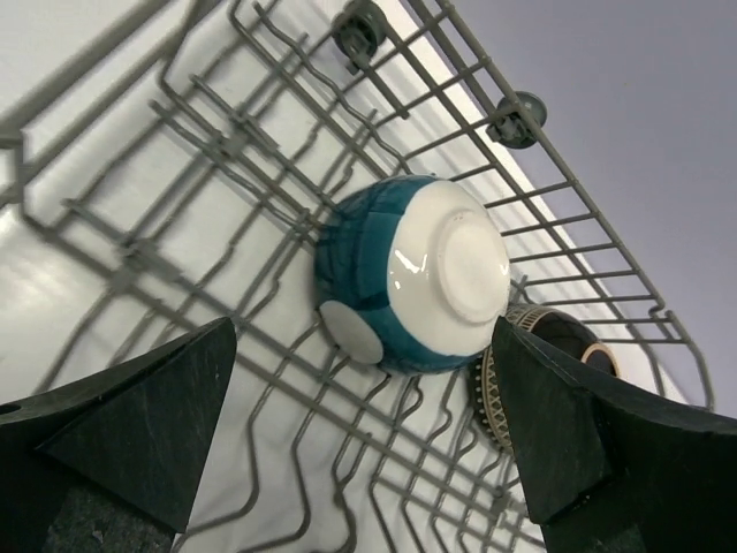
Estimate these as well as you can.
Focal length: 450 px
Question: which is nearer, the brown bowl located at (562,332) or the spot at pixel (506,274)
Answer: the spot at pixel (506,274)

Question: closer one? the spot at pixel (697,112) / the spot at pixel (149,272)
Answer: the spot at pixel (149,272)

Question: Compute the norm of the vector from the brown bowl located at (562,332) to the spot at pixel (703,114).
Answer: 16.3 cm

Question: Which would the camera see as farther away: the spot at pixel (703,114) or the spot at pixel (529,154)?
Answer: the spot at pixel (529,154)

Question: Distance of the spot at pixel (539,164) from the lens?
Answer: 36.5 cm

